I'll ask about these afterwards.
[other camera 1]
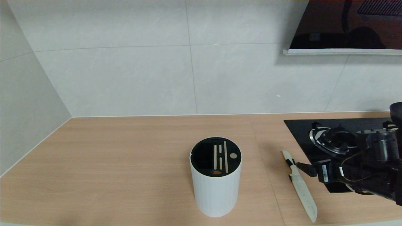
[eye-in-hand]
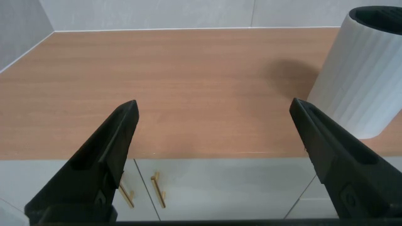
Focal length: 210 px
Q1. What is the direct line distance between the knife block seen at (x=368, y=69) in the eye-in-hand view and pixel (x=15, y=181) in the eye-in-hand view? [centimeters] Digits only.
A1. 68.7

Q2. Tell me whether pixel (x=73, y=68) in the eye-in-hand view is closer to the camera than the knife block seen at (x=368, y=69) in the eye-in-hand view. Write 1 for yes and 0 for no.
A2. 0

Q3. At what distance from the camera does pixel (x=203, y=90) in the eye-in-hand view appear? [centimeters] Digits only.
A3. 48.1

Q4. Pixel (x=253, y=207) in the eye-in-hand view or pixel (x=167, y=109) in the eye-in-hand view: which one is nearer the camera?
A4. pixel (x=167, y=109) in the eye-in-hand view

